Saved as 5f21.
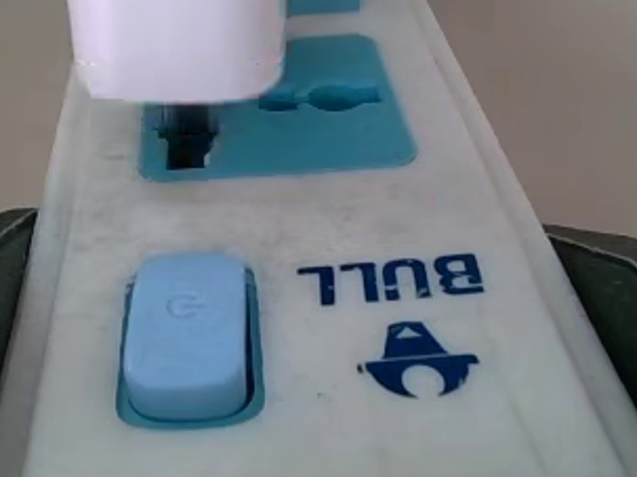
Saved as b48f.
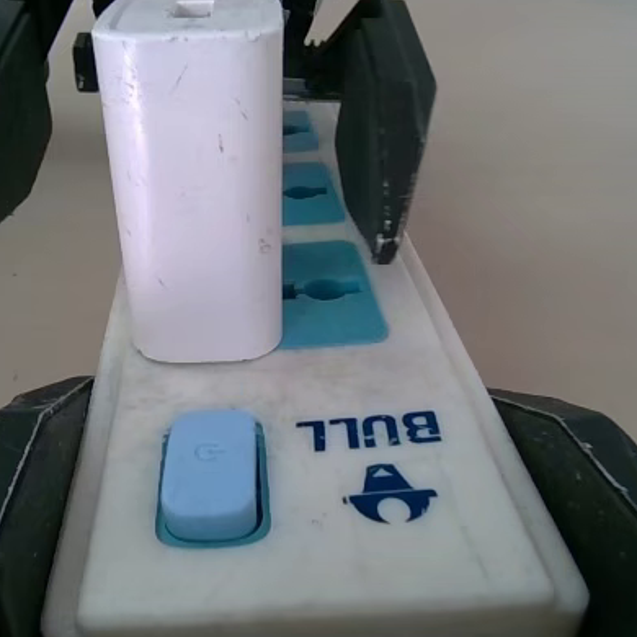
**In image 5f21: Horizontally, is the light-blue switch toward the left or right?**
left

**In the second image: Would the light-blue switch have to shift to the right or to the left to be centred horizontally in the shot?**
right

